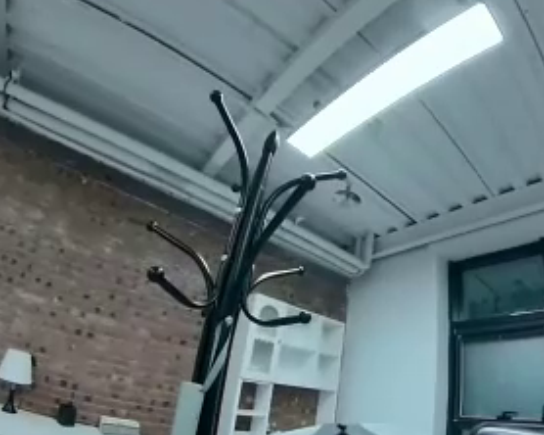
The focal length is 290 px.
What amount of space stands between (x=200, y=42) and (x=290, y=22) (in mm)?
543

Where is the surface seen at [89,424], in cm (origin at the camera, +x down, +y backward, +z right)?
(128.2, -160.1, -130.9)

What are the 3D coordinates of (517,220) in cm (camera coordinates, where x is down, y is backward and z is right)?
(-6.3, -188.6, 194.5)

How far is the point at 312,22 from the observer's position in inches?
57.43

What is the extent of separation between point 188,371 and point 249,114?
1.85m

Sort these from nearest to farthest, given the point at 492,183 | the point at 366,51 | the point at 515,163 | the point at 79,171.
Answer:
1. the point at 366,51
2. the point at 515,163
3. the point at 492,183
4. the point at 79,171

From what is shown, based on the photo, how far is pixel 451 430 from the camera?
172.3 cm

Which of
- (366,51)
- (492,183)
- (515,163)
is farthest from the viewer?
(492,183)

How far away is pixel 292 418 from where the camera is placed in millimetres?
2245

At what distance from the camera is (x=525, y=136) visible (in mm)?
1526

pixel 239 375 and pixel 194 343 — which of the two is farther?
pixel 194 343

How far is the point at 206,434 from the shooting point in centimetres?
34.8

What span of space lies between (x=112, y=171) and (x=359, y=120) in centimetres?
188.0

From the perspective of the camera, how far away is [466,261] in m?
2.45

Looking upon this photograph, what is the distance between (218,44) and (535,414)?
3285 millimetres

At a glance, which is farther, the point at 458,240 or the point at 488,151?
the point at 458,240

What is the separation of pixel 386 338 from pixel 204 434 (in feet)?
8.18

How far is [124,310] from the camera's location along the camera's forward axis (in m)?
2.02

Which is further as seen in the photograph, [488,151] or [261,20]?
[488,151]

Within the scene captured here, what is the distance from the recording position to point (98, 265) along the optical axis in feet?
6.69

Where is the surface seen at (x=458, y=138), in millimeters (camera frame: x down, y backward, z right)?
(-587, -1747, 1212)

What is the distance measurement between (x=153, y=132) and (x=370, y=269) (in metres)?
2.44

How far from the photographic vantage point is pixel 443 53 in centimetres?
104.8
